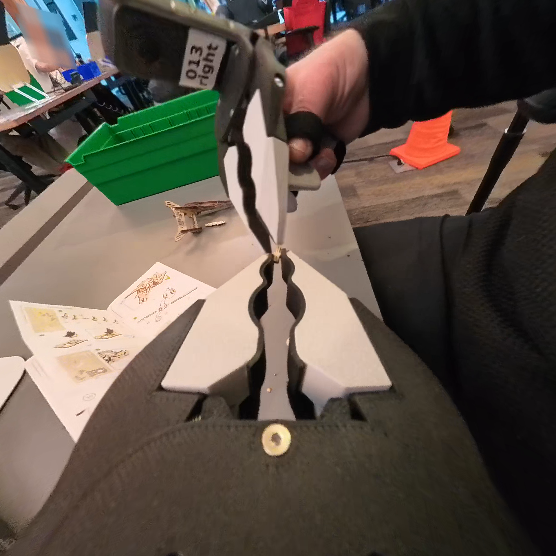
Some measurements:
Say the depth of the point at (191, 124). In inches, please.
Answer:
15.2 in.
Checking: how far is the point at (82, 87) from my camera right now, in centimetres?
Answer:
205.8 cm.
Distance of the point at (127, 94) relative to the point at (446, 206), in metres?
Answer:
4.159 m.
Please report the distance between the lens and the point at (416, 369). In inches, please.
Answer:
2.7 in.
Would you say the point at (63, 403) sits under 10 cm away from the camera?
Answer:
Nope.
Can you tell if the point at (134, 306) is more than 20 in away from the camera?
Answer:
Nope.
